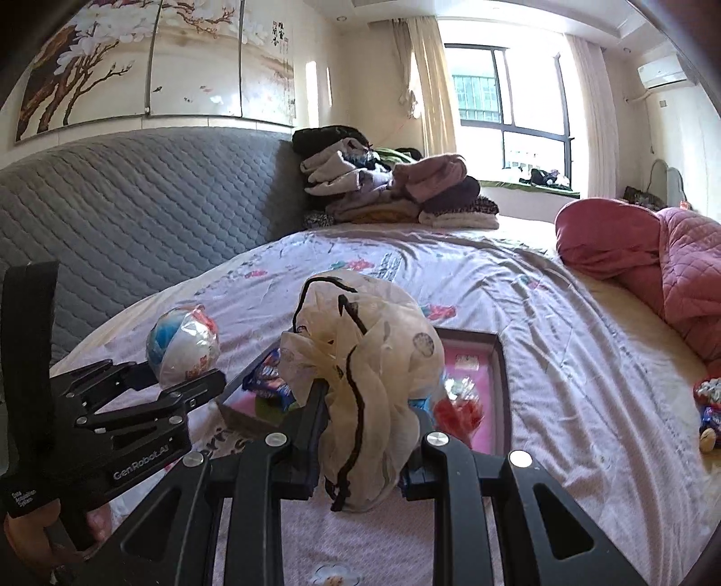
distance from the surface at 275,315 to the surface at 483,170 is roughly three thousand one hundred ninety-eight millimetres
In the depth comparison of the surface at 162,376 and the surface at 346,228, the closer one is the surface at 162,376.
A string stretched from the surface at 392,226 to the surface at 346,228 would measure two hundred seven millimetres.
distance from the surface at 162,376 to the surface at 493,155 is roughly three thousand six hundred fifty-two millimetres
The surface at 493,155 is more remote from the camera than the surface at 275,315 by two thousand one hundred forty-eight millimetres.
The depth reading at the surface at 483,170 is two thousand six hundred seventy-five millimetres.
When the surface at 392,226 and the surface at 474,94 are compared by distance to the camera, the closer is the surface at 392,226.
